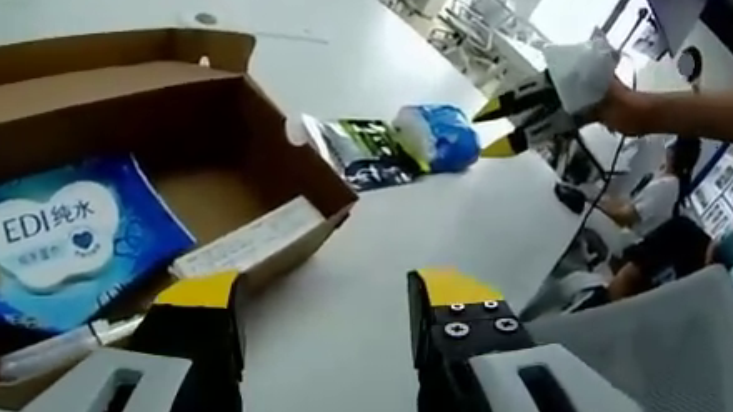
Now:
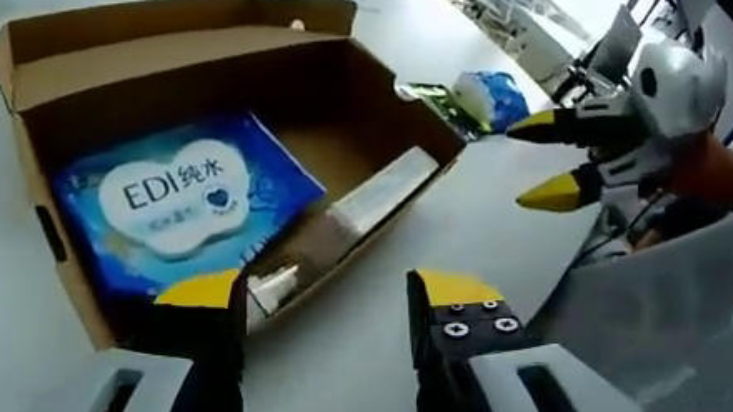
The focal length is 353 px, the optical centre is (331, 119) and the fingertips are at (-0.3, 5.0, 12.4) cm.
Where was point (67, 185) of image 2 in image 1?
out of view
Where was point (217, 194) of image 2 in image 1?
[82, 236]
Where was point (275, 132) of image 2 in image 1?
[151, 177]
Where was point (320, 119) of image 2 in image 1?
[210, 162]
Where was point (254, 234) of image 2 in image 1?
[111, 279]
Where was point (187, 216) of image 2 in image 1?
[52, 255]
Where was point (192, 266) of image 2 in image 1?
[54, 300]
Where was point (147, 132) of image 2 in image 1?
[34, 170]
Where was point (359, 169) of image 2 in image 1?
[235, 219]
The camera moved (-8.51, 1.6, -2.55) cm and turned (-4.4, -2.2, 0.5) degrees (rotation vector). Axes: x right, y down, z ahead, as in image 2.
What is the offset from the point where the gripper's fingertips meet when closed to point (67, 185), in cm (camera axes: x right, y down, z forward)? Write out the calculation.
In image 1: out of view, so can't triangulate
Depth by eye ≈ 17.1 cm
Right of the camera ≈ -16.4 cm
Down from the camera ≈ 4.1 cm
Offset = (right, down, depth) - fingertips = (-16.4, 4.1, 17.1) - (-0.3, 5.0, 12.4) = (-16.1, -0.9, 4.7) cm
Would the fingertips close on that exact spot? no
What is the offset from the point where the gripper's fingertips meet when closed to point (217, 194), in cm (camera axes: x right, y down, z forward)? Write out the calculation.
In image 1: (82, 236)
Lens distortion: too large to triangulate
Depth by eye ≈ 22.7 cm
Right of the camera ≈ -7.7 cm
Down from the camera ≈ 5.1 cm
Offset = (right, down, depth) - fingertips = (-7.7, 5.1, 22.7) - (-0.3, 5.0, 12.4) = (-7.4, 0.1, 10.3) cm
Would the fingertips close on that exact spot? no
